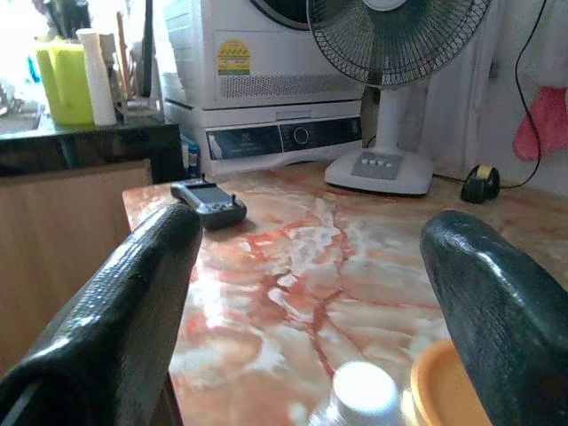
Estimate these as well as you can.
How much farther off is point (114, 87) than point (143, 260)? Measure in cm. 91.9 cm
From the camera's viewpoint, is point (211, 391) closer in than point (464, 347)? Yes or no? No
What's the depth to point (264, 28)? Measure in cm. 92.0 cm
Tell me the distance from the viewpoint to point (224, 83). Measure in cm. 93.0 cm
